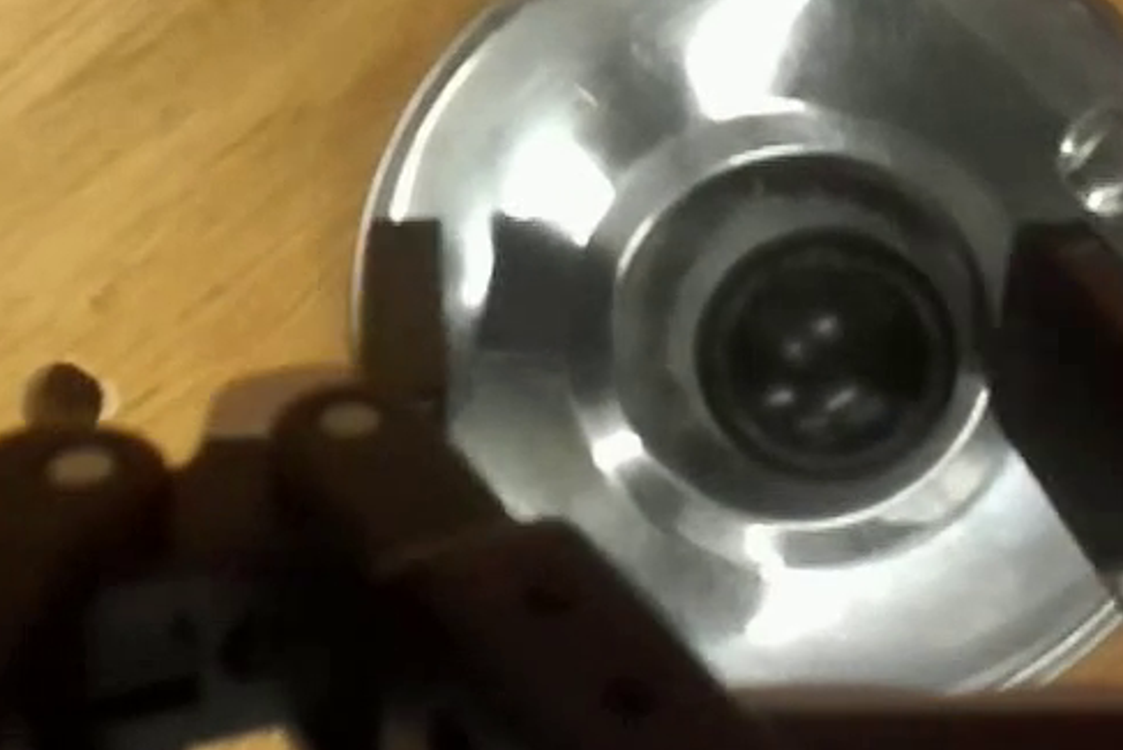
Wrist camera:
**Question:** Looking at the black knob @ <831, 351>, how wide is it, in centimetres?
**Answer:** The black knob @ <831, 351>: about 2.4 centimetres.

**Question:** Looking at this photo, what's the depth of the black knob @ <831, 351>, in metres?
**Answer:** I'd say 0.173 metres.

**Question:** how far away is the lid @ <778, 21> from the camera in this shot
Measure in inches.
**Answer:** 7.0 inches, roughly.

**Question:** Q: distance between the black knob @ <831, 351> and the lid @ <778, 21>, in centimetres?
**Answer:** 3.5 centimetres

